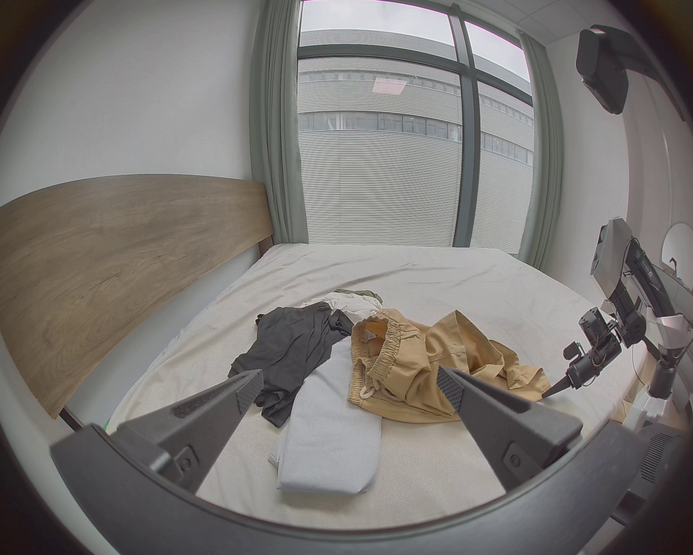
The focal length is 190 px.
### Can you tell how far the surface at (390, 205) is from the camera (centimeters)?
144.4

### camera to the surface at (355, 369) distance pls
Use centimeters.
35.1

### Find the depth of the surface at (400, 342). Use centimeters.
30.7

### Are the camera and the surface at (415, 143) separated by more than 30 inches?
yes

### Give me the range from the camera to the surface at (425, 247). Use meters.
1.352

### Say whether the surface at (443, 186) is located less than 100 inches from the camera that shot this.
yes

